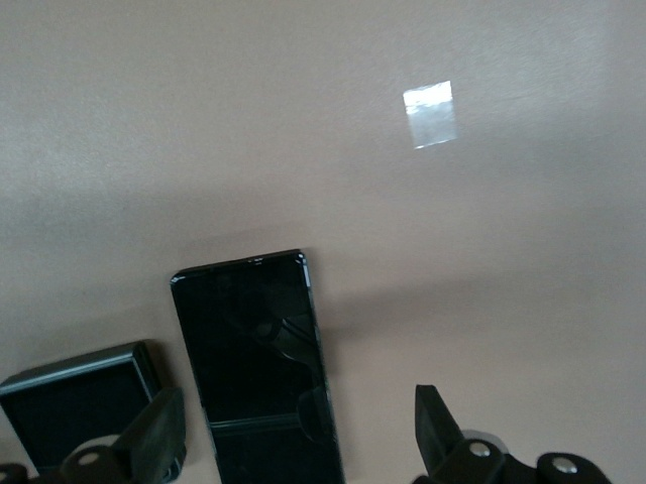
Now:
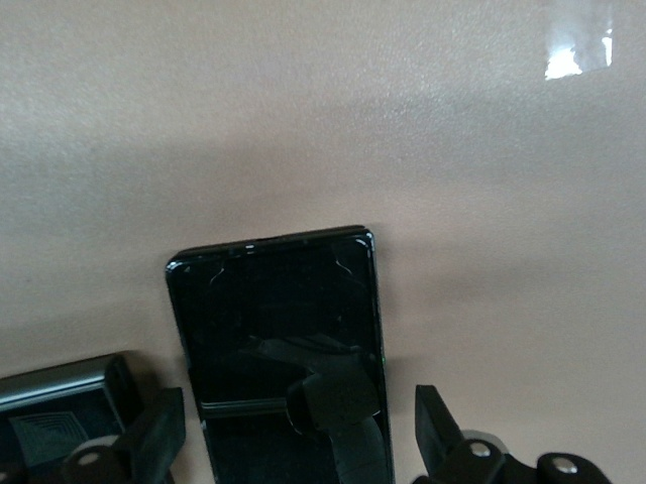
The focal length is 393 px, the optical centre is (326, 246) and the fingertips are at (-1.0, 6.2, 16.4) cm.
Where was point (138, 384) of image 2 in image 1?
[155, 365]
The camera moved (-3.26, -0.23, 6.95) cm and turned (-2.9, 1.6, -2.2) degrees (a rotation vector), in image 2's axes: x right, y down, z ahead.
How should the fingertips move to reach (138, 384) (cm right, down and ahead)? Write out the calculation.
Same point in image 1: (155, 365)
Lens distortion: small
Corrected for the turn = (155, 365) rotated by (2.9, -1.6, 2.2) degrees = (140, 338)
Parallax in y = 338 - 384 = -46 px
Pixels from centre = 338 - 246 = 92 px
Depth = (focal length × move down - pixels from centre × move ahead) / parallax = (393 × (-0.23) - 92 × 6.95) / (-46) = (-90.39 - 639.4) / (-46) = -729.79 / (-46) = 15.9 cm
Right of the camera = (x - centre x) × depth / focal length = (138 - 326) × 15.9 / 393 = -7.6 cm
Down from the camera = (y - centre y) × depth / focal length = (384 - 246) × 15.9 / 393 = 5.6 cm
From the fingertips = (right, down, depth) - fingertips = (-7.6, 5.6, 15.9) - (-1.0, 6.2, 16.4) = (-6.6, -0.6, -0.5) cm
Would the fingertips close on that exact spot? no
